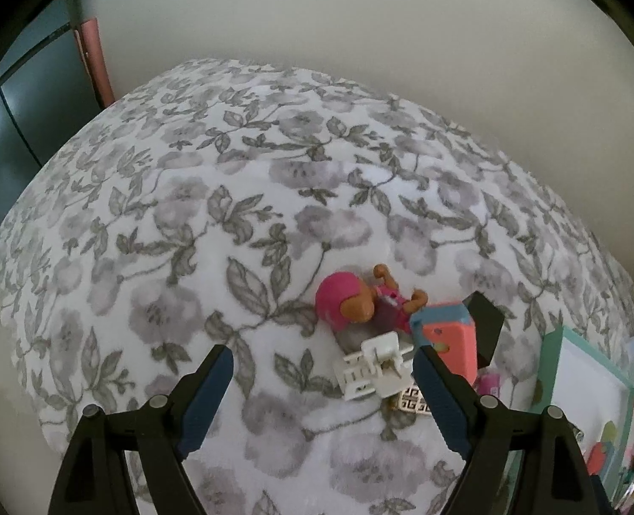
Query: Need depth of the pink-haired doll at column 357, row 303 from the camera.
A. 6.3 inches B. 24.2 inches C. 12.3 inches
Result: A.
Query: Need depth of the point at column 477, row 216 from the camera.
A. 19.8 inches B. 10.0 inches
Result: B.
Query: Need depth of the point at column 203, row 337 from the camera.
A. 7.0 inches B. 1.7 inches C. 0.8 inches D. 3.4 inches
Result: A.
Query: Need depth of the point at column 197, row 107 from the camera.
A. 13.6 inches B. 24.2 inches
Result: A.
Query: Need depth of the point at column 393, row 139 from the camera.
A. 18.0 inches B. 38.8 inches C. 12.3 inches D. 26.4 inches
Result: C.
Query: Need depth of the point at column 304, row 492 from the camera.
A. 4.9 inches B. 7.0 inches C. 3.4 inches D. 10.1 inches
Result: A.
